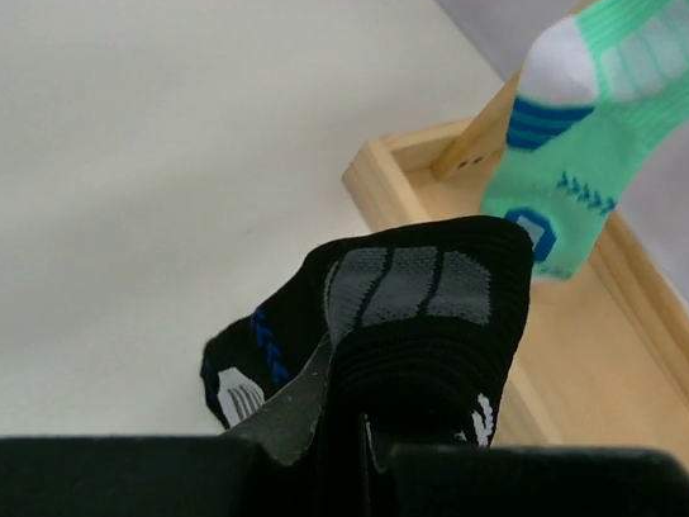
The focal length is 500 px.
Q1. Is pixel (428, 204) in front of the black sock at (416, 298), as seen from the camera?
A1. No.

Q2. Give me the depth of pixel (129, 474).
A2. I'd say 3.3 cm.

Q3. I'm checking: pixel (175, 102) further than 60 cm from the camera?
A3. No.

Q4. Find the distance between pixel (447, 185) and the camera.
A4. Maybe 46.6 cm.

